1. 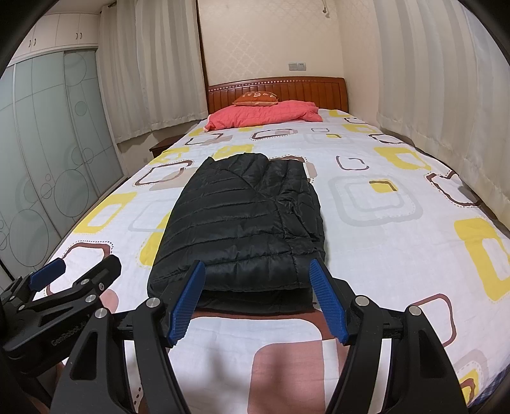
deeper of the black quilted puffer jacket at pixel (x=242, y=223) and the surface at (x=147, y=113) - the surface at (x=147, y=113)
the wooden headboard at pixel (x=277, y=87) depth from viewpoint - 1555 millimetres
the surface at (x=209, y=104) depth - 1661 millimetres
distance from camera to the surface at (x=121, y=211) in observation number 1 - 524 millimetres
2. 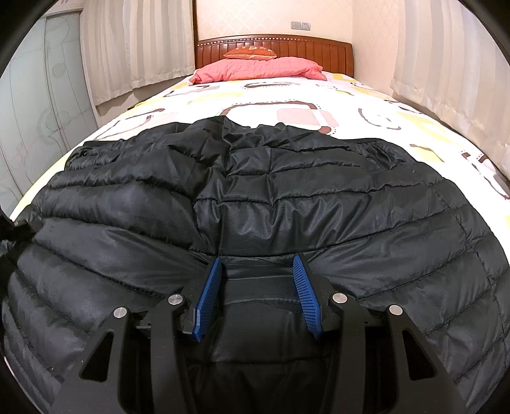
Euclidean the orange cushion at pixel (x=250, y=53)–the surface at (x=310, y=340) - 1450 millimetres
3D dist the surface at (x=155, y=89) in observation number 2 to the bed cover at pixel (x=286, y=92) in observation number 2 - 1601 millimetres
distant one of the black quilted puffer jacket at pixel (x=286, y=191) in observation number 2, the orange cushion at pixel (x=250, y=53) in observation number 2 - the orange cushion
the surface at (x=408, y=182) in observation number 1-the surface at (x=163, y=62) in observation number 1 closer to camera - the surface at (x=408, y=182) in observation number 1
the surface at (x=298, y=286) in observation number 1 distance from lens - 209 millimetres
